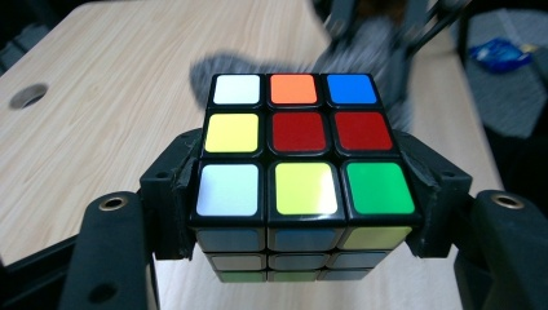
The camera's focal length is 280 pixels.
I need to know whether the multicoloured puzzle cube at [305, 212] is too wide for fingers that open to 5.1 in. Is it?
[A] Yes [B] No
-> [B] No
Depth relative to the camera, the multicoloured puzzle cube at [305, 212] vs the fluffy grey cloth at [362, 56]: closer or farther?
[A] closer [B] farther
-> [A] closer
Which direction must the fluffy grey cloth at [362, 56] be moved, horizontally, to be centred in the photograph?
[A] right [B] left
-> [B] left
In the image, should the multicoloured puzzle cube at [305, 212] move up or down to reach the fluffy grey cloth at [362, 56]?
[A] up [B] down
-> [A] up
